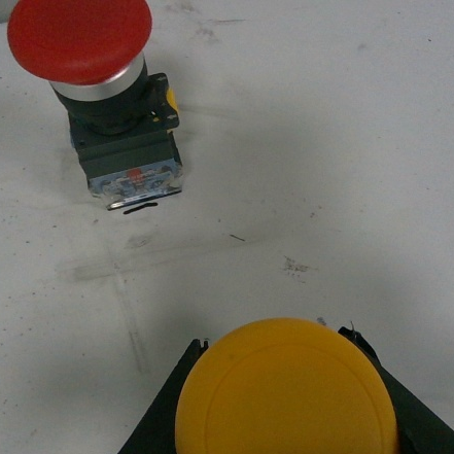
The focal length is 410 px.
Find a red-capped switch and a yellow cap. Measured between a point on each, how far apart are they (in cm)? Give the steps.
Red-capped switch: at (82, 45), depth ≈ 10.4 cm
Yellow cap: at (284, 412), depth ≈ 6.6 cm
Offset across the image ≈ 9.1 cm
Depth offset = 10.4 − 6.6 = 3.8 cm
Total distance = √(offset across the image² + depth offset²) = √(9.1² + 3.8²) = 9.9 cm
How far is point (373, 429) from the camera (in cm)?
6.6
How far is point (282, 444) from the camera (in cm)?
6.4
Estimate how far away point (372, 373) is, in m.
0.072
